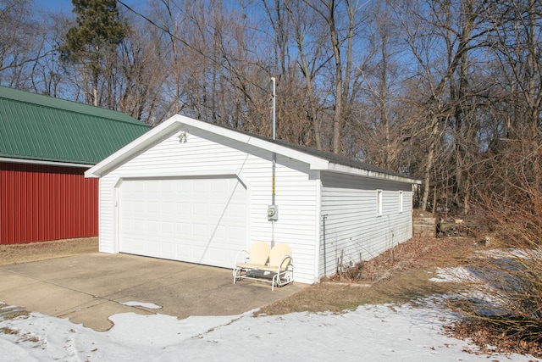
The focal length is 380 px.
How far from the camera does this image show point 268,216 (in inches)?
316

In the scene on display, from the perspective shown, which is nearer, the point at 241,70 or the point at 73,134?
the point at 73,134

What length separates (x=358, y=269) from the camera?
29.0 feet

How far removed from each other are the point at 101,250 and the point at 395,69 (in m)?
18.2

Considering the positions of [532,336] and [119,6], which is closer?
[532,336]

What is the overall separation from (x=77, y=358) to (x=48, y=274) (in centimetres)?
504

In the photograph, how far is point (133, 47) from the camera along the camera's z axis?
2892 cm

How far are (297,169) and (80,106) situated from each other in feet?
51.0

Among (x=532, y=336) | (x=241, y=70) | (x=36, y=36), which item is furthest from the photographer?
(x=36, y=36)

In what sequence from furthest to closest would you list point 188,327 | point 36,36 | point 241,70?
point 36,36 → point 241,70 → point 188,327

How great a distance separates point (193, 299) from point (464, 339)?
405 cm

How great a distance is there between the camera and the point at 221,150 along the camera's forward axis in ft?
29.1

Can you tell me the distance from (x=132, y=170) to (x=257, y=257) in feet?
16.7

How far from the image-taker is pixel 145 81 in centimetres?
2852

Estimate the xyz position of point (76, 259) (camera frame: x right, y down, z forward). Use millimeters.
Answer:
(-5148, 2086, 10188)

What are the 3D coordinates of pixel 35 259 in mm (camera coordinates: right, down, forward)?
(-6291, 2101, 10258)

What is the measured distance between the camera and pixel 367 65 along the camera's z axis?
22359 mm

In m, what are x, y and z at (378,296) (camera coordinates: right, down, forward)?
(1.85, 1.99, 6.64)

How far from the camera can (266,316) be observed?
5508mm

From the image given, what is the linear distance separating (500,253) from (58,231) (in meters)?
14.3

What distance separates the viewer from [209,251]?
30.3 feet

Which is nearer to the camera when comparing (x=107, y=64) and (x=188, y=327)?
(x=188, y=327)

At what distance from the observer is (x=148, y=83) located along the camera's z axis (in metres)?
28.0
